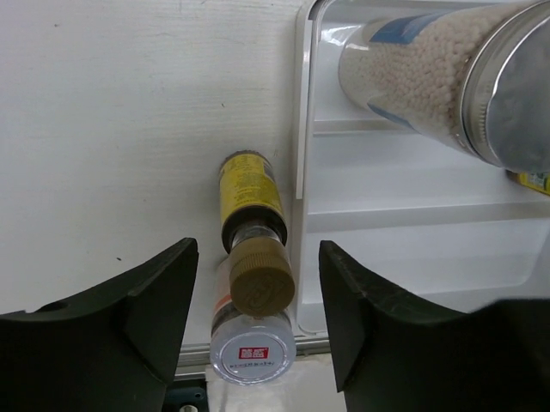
Euclidean distance, fingertips → the tray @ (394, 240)? Roughly is fine.
The gap is 21 centimetres.
How big is the gap between the gripper tips and the amber bottle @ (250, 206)? Roughly is fine.
About 4 centimetres straight-line.
What's the range from the camera to the jar? Roughly is fine.
Around 23 centimetres.
